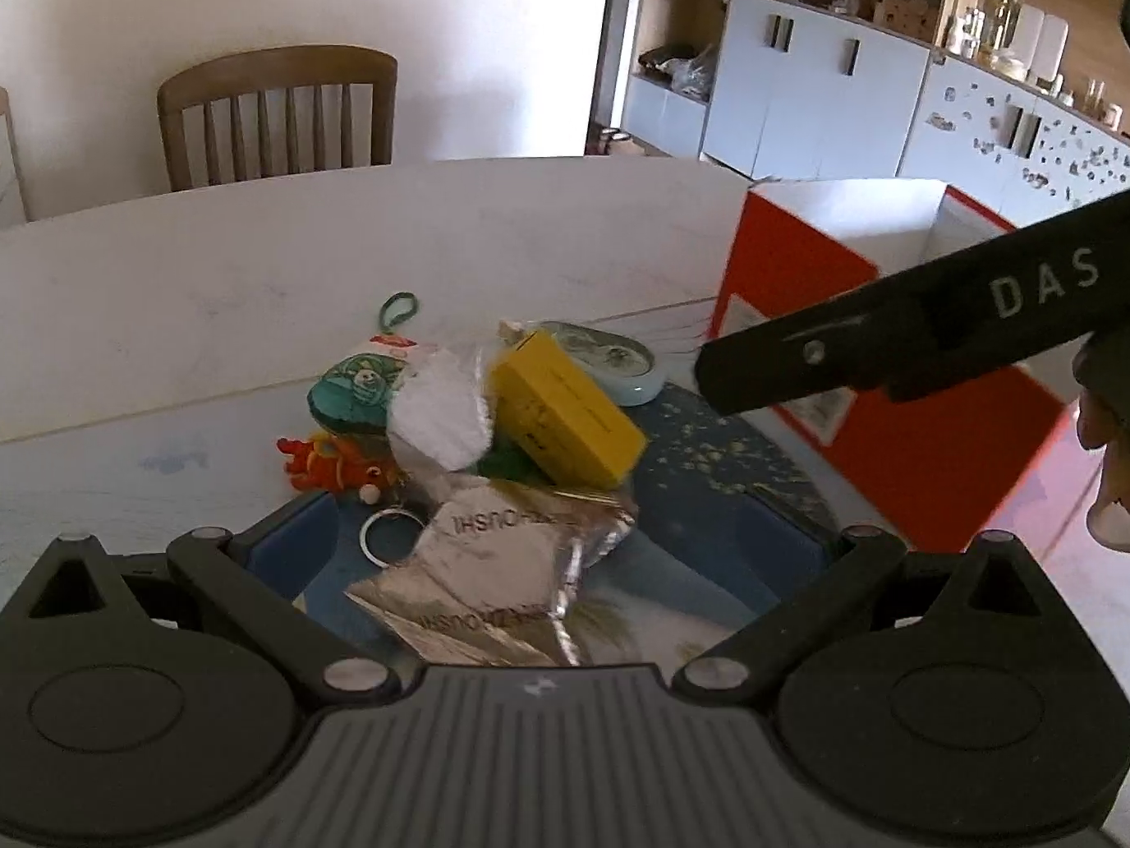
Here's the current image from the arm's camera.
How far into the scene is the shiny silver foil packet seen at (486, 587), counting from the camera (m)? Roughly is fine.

The shiny silver foil packet seen at (486, 587) sits about 0.19 metres away.

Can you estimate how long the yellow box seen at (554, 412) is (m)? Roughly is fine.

Around 0.07 metres long.

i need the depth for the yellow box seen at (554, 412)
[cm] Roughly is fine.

Close to 25 centimetres.

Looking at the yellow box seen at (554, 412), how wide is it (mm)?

42 millimetres wide.

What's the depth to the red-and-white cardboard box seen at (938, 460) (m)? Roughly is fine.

Maybe 0.24 metres.

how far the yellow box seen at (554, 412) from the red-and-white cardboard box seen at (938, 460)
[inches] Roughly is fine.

The distance is about 7 inches.

